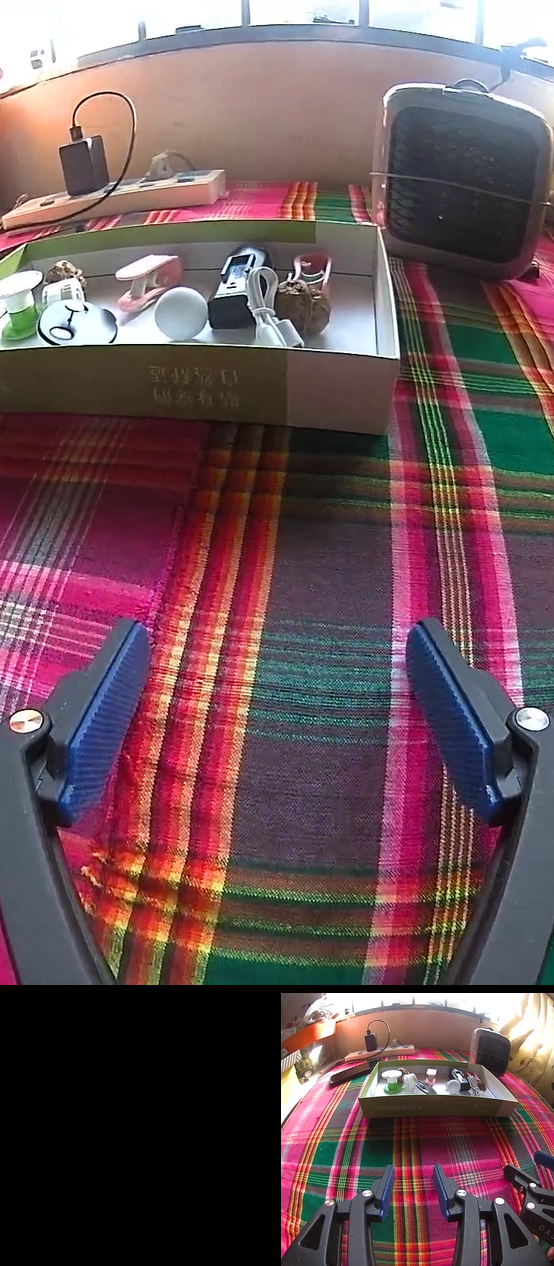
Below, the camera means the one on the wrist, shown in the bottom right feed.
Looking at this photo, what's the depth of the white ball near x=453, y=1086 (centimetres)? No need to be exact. 21
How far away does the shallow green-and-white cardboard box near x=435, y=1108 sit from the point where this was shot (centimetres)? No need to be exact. 17
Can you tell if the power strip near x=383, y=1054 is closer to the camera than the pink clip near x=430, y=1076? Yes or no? no
